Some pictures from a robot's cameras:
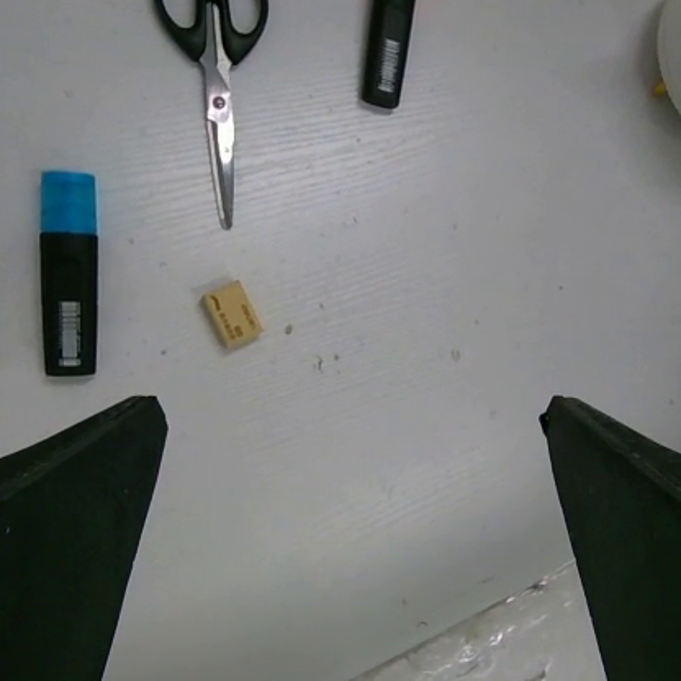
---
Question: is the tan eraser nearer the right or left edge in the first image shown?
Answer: left

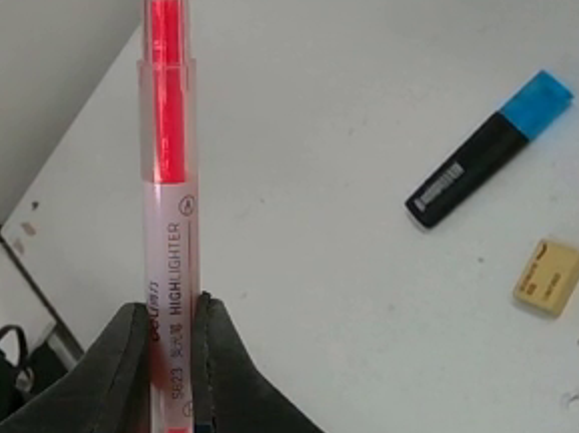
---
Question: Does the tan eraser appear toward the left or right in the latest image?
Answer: right

